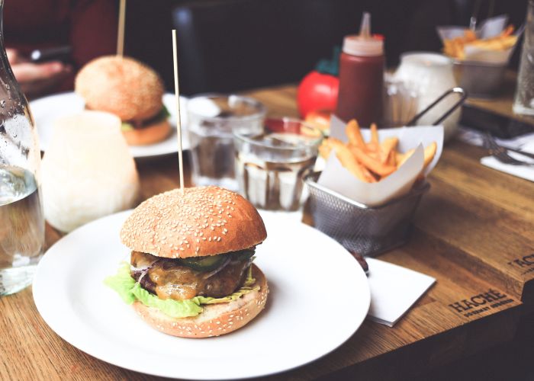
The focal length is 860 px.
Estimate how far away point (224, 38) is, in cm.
138.6
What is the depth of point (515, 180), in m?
0.92
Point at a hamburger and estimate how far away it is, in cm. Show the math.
Position in the image: (194, 263)
Edge pixels: (192, 336), (194, 188)
Apparent span = sqrt((194 - 192)**2 + (336 - 188)**2) = 148 px
Actual span ~ 11.7 cm
Depth = focal length * actual span / apparent span = 860 * 11.7 / 148 = 68.0 cm
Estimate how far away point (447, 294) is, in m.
0.73
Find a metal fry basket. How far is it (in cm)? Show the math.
Position in the image: (362, 218)
Edge pixels: (312, 212), (410, 224)
Apparent span = sqrt((410 - 312)**2 + (224 - 212)**2) = 99 px
Actual span ~ 8.9 cm
Depth = focal length * actual span / apparent span = 860 * 8.9 / 99 = 77.3 cm
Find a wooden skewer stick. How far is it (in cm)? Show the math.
Position in the image: (177, 110)
Edge pixels: (174, 29), (183, 193)
Apparent span = sqrt((183 - 174)**2 + (193 - 29)**2) = 164 px
Actual span ~ 12.9 cm
Depth = focal length * actual span / apparent span = 860 * 12.9 / 164 = 67.6 cm
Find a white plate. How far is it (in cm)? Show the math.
Position in the image: (75, 104)
Edge pixels: (31, 112), (187, 135)
Apparent span = sqrt((187 - 31)**2 + (135 - 112)**2) = 158 px
Actual span ~ 19.8 cm
Depth = focal length * actual span / apparent span = 860 * 19.8 / 158 = 107.8 cm
